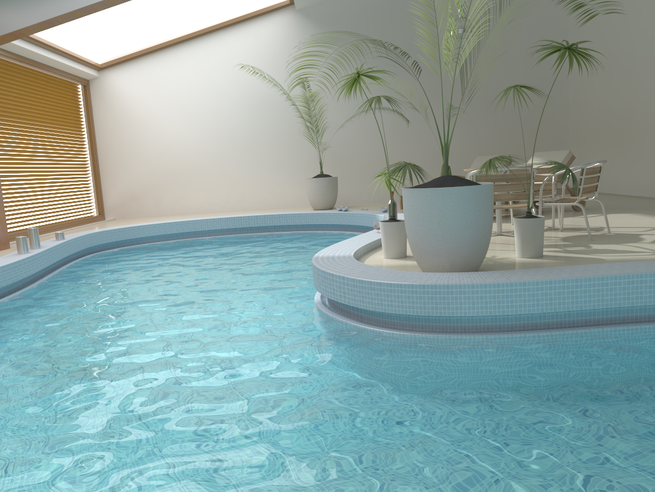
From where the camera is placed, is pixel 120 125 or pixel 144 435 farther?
pixel 120 125

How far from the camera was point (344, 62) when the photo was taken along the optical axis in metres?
12.1

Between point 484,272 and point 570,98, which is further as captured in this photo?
point 570,98

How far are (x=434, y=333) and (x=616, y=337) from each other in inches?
41.3

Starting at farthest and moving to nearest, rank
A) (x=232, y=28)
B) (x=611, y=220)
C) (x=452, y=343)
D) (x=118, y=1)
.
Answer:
(x=232, y=28) > (x=118, y=1) > (x=611, y=220) > (x=452, y=343)

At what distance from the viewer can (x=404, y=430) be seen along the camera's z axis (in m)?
2.33

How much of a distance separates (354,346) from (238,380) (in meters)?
0.78

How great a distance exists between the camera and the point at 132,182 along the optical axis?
1243 cm

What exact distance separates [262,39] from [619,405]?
11.1 meters

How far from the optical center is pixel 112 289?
580cm

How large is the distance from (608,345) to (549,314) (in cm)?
44

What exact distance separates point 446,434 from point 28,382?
234 cm

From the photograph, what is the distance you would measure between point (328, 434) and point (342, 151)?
10.4 meters

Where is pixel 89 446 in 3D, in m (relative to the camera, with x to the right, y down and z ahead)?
(-0.99, 0.84, 2.36)

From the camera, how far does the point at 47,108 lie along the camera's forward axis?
10.8m

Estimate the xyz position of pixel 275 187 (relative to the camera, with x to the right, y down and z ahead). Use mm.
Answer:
(-1142, -1282, 12421)

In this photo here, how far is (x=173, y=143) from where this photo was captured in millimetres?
12310

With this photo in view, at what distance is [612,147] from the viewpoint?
1040 centimetres

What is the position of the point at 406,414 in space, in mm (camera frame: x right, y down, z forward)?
(345, 733, 2478)

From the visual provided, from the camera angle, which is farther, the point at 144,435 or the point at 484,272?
the point at 484,272

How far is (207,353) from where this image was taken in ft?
11.5

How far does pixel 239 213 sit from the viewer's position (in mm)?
12085

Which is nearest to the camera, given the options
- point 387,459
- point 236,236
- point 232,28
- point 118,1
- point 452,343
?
point 387,459
